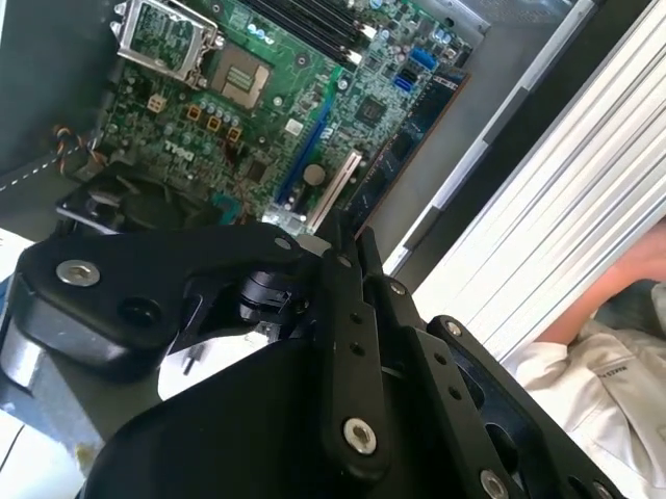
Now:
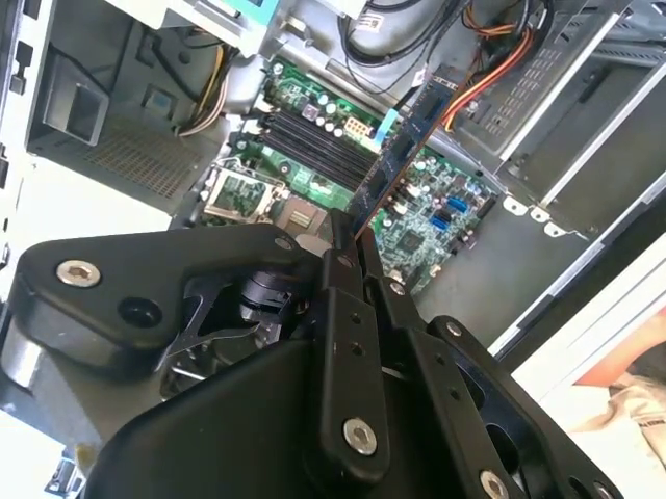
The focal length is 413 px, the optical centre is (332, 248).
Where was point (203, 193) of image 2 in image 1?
[113, 26]
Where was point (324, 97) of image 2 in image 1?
out of view
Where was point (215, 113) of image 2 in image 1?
out of view
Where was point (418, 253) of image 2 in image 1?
[381, 127]
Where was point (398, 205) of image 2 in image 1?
[351, 52]
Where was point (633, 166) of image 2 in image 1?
out of view
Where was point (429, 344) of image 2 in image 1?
on the gripper
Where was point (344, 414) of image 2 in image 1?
on the gripper
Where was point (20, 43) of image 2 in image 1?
out of view
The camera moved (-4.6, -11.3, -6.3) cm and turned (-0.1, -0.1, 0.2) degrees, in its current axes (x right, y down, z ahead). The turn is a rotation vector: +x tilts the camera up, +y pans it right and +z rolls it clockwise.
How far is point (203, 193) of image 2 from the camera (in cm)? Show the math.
Same point in image 1: (113, 26)
Lens distortion: small
With the camera's turn undone = (113, 26) rotated by (0.1, 0.1, -0.2) degrees = (113, 26)
Disparity in y = 26 - 193 = -167 px
Pixels from centre = 26 - 248 = -222 px
Depth = (focal length * move down - pixels from centre * move ahead) / disparity = (413 * (-11.3) - (-222) * (-6.3)) / (-167) = (-4666.9 - 1398.6) / (-167) = -6065.5 / (-167) = 36.3 cm
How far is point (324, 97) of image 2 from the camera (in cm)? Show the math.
Same point in image 1: out of view, so can't triangulate
Estimated depth ~ 33.8 cm
